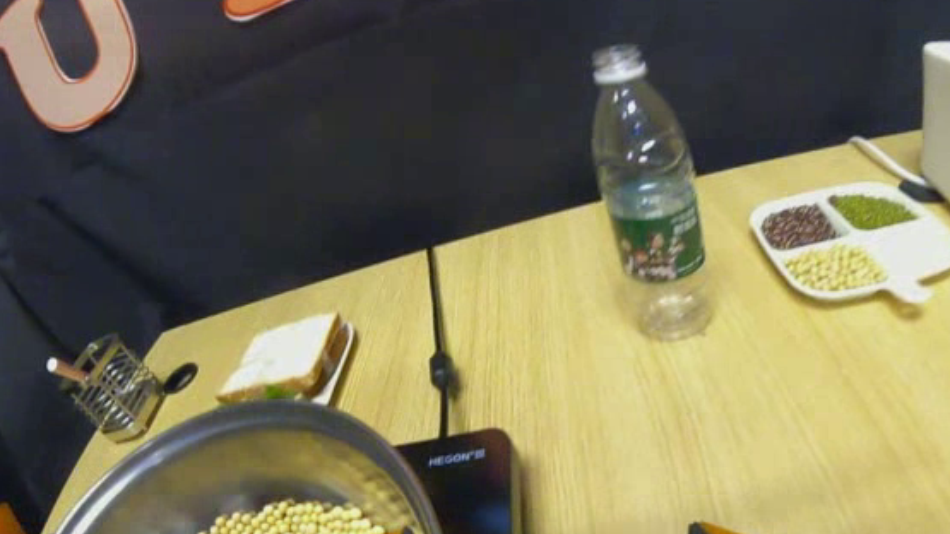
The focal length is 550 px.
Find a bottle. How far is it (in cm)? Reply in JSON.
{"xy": [644, 158], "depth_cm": 30.1}
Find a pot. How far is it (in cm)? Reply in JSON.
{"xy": [255, 454], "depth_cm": 24.4}
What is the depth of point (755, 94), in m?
0.607
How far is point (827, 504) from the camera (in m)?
0.237
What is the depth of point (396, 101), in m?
0.568
